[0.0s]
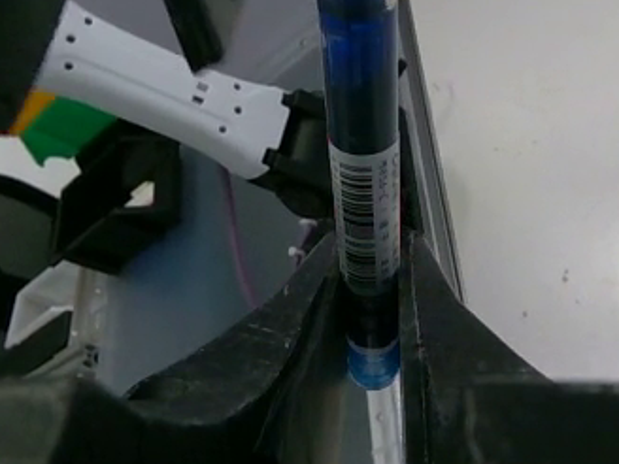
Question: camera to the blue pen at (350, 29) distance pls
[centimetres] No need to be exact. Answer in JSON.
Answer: {"result_cm": 9}

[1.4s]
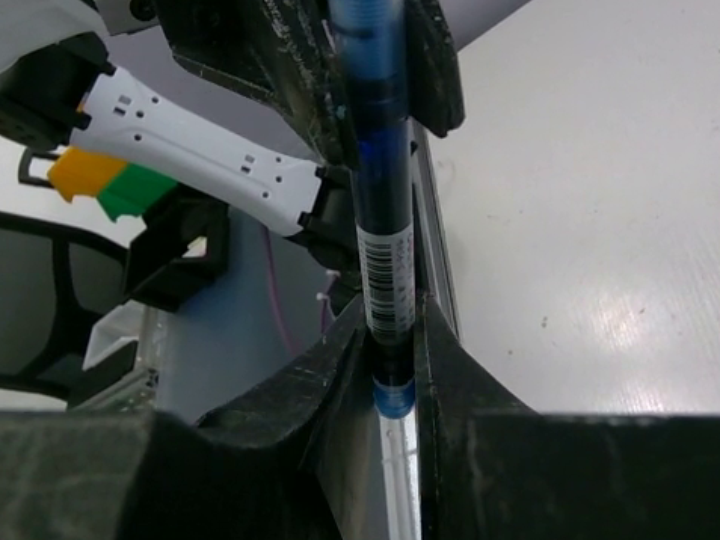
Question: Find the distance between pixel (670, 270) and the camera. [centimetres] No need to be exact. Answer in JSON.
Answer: {"result_cm": 44}

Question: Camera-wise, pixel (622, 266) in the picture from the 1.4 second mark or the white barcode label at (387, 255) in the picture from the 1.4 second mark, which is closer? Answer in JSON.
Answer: {"result": "white barcode label at (387, 255) in the picture from the 1.4 second mark"}

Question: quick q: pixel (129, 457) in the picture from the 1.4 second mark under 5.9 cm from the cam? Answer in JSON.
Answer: {"result": true}

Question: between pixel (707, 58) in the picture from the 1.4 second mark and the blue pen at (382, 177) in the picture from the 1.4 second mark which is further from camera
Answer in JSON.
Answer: {"result": "pixel (707, 58) in the picture from the 1.4 second mark"}

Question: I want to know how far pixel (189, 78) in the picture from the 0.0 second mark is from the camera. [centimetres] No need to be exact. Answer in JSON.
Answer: {"result_cm": 53}

